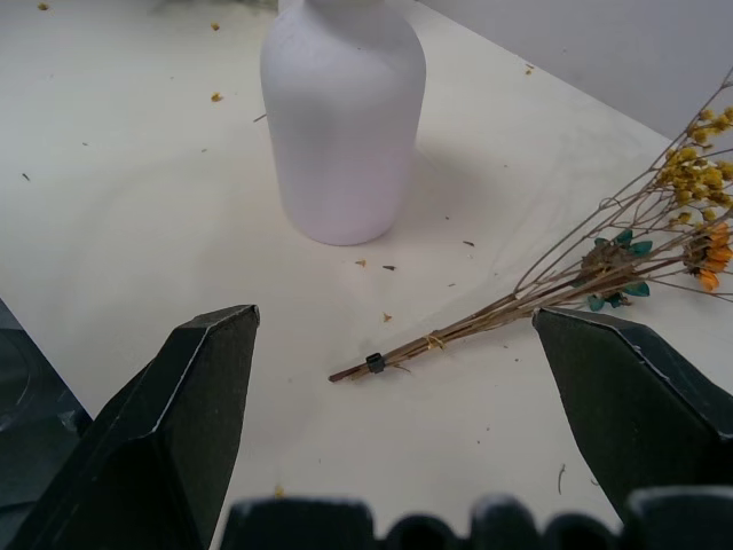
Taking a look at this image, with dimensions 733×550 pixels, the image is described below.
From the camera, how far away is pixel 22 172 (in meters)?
0.282

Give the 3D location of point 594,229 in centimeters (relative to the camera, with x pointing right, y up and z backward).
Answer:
(15.1, 2.7, -29.4)

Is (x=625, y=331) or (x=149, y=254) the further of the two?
(x=149, y=254)

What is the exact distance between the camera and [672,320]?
0.842 ft

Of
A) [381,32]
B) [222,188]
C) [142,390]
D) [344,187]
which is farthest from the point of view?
[222,188]

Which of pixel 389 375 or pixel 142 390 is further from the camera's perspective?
pixel 389 375

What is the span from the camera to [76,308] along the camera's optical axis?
0.778 ft

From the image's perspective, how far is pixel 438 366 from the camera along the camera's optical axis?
0.783 feet

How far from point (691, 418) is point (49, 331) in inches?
10.41

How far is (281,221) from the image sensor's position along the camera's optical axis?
0.277 m

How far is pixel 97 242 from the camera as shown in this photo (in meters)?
0.259

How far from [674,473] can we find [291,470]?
0.171 metres

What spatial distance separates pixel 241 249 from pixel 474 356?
0.144 metres

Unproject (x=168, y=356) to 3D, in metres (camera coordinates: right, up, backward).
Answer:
(-0.030, -0.013, -0.070)

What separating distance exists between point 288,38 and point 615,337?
0.169 metres

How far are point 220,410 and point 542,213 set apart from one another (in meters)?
0.271

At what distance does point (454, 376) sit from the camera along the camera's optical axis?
236mm

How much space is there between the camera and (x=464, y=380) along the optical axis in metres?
0.236

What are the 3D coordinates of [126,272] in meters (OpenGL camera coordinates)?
(-0.130, 0.000, -0.250)

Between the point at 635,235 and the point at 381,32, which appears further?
the point at 635,235

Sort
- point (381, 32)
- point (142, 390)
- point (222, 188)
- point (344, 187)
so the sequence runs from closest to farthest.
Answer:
point (142, 390) → point (381, 32) → point (344, 187) → point (222, 188)

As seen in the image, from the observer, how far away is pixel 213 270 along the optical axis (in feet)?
0.837

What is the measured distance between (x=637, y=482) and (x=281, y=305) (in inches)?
7.82
